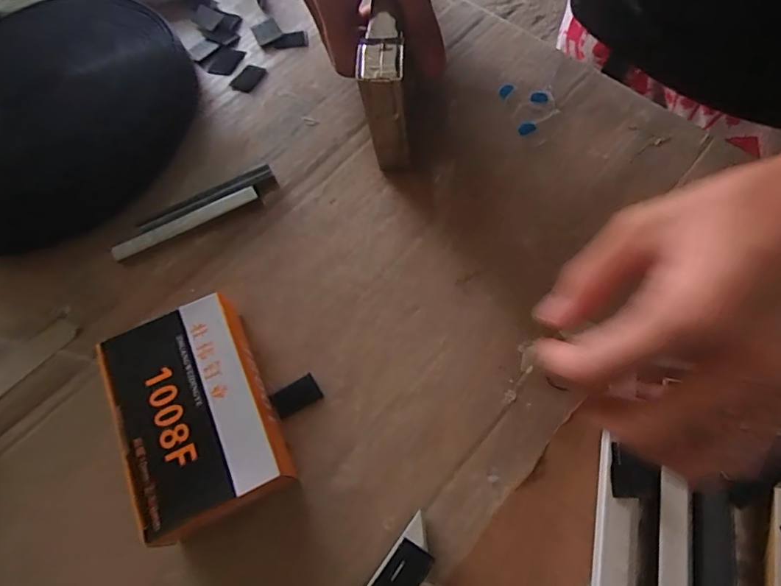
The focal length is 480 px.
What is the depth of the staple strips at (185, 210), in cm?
30.3
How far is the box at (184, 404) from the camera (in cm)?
24.3
